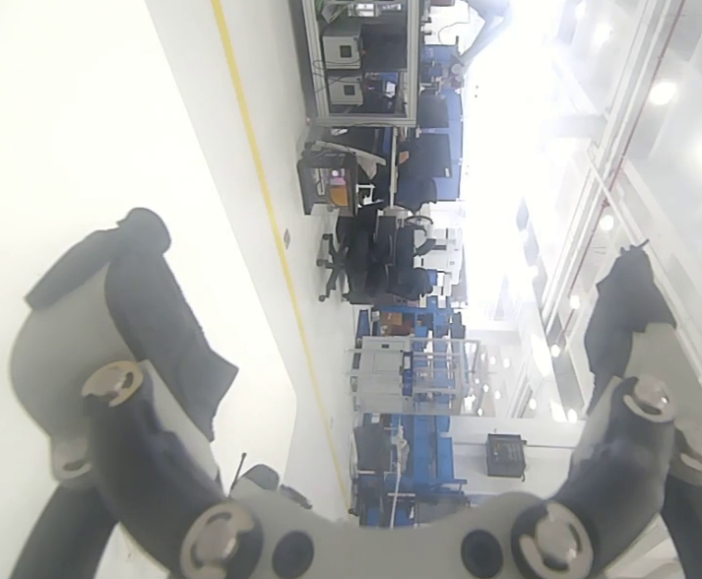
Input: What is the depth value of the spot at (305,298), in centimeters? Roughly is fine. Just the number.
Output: 384
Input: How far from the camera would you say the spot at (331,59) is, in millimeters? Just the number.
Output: 3168
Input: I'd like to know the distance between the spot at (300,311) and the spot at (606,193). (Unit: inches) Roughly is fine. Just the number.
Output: 239
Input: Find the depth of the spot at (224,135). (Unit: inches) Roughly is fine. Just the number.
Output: 85
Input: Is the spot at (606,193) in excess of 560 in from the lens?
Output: no
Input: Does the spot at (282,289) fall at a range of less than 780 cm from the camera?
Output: yes
